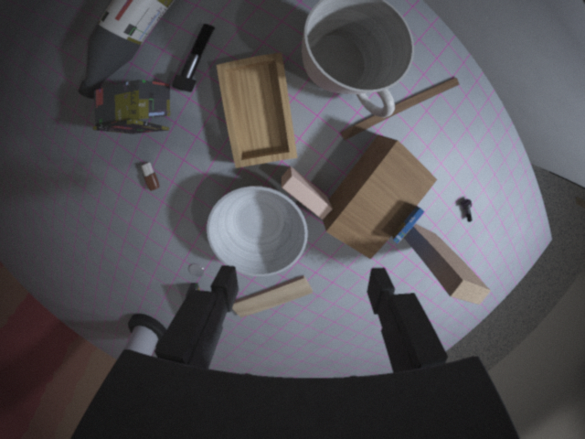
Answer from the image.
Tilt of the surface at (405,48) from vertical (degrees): 1 deg
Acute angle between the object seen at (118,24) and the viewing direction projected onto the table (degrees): 45 deg
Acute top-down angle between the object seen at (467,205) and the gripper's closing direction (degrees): 57 deg
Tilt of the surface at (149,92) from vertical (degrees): 0 deg
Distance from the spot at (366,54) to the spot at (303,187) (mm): 172 mm
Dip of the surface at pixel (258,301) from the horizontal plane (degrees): 1 deg
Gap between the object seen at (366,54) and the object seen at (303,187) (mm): 95 mm
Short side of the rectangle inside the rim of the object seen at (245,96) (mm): 55 mm
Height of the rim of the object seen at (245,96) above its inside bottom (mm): 17 mm
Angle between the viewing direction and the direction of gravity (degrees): 25 deg
